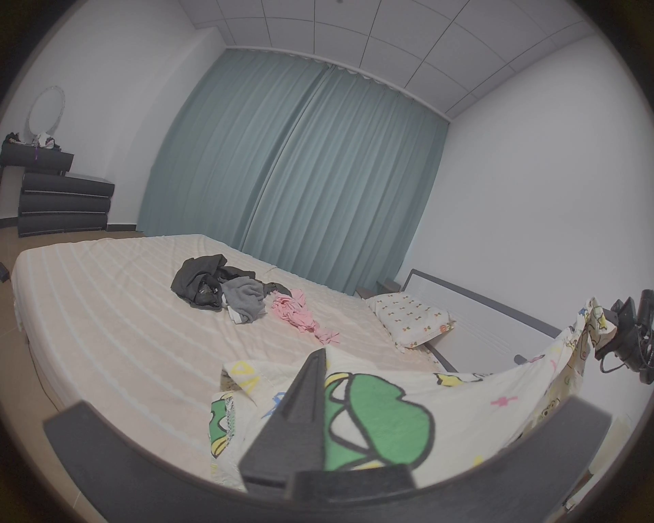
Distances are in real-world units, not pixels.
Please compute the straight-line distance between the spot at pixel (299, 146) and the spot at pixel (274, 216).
about 0.79 m

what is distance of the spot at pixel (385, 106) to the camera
about 1.60 m

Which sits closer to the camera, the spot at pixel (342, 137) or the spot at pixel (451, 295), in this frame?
the spot at pixel (451, 295)

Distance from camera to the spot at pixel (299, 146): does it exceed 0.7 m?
yep

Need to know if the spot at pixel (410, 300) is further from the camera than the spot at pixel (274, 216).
nope

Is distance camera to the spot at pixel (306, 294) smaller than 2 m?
yep

